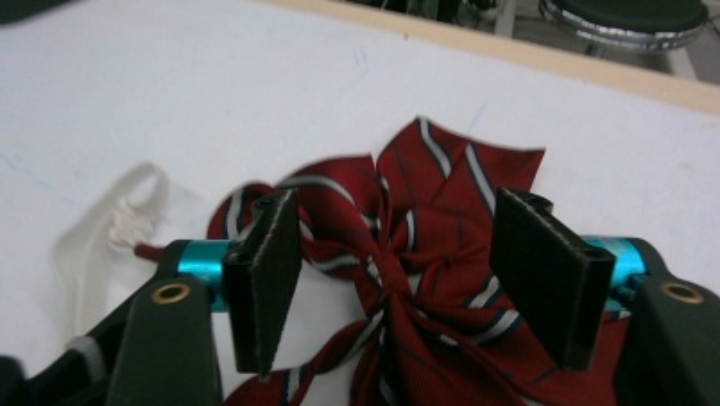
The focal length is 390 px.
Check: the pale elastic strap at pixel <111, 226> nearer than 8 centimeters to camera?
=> no
